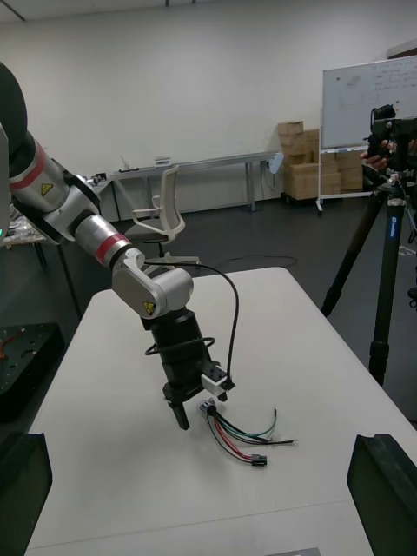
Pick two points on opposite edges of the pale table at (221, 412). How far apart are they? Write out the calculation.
Real size: about 73.4 cm
Opposite edges: (38, 412), (400, 412)
Apparent size = 400 - 38 = 362 px
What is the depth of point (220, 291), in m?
1.164
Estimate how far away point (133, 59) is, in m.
4.193
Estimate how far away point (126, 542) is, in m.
0.477
